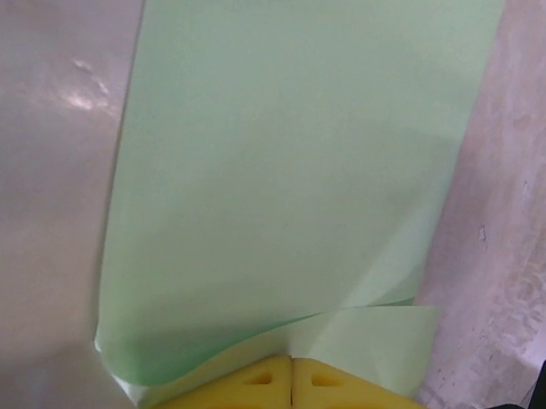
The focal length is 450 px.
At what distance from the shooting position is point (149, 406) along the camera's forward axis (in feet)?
0.224

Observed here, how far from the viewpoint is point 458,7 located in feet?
0.343

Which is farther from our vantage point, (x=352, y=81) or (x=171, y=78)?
(x=352, y=81)

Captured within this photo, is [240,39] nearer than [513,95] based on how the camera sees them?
Yes

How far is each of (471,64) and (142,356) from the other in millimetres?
109

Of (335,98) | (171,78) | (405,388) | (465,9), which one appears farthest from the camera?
(405,388)

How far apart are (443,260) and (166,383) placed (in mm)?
109

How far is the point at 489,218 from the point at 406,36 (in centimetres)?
11.1

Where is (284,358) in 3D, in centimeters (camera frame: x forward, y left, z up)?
(8.8, -0.2, -3.1)

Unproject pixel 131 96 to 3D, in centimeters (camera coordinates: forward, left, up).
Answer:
(5.4, 1.7, 1.3)

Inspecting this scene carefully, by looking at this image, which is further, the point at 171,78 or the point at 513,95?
the point at 513,95

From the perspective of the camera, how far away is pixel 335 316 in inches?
4.01

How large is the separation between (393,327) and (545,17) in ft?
0.411

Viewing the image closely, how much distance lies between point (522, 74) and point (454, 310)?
0.093m

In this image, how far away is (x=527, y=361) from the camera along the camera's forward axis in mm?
384

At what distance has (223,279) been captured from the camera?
0.072 m

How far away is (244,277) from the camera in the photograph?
76 millimetres

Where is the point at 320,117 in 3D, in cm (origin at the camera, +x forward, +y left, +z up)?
(7.9, -0.8, 1.5)

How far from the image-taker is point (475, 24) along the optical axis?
4.50 inches

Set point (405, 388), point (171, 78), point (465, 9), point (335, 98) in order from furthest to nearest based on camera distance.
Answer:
point (405, 388) > point (465, 9) > point (335, 98) > point (171, 78)

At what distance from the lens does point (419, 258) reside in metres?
0.129

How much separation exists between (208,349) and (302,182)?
1.30 inches

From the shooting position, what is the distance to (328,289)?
3.82 inches
